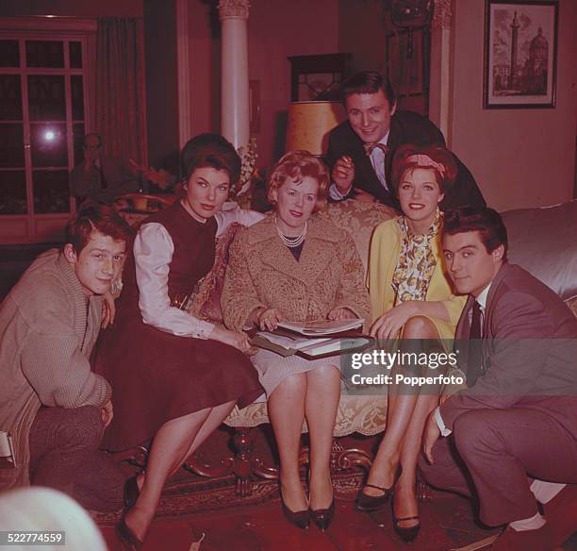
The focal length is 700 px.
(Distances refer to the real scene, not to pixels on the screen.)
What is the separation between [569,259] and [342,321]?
897 millimetres

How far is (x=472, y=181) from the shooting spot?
2795 millimetres

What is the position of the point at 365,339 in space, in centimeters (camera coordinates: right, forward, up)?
(24, 217, -20)

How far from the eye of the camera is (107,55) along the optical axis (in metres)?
8.07

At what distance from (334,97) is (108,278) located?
5.07 meters

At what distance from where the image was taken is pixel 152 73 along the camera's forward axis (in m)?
7.91

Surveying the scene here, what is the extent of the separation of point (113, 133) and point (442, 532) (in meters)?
6.94

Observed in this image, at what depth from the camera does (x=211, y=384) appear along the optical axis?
213cm

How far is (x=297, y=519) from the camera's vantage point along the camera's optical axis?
221 cm

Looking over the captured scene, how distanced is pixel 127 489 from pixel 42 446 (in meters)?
0.34

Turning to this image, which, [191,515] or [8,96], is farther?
[8,96]

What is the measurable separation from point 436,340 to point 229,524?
0.91 metres

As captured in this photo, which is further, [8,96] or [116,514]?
[8,96]

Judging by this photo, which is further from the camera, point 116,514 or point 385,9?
point 385,9

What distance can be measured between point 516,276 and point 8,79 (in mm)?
7370

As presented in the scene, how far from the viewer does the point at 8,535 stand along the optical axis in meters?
1.81

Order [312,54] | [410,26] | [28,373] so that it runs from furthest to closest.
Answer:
[312,54] > [410,26] > [28,373]

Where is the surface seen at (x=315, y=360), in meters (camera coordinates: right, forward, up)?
(0.09, 2.21, -0.27)

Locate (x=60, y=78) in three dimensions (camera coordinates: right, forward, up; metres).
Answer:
(-2.66, 8.14, 2.29)

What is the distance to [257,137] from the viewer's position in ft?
23.9

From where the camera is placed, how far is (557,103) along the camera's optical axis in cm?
536

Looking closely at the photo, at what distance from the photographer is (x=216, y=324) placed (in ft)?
8.64

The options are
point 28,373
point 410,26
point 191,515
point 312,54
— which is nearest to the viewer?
point 28,373
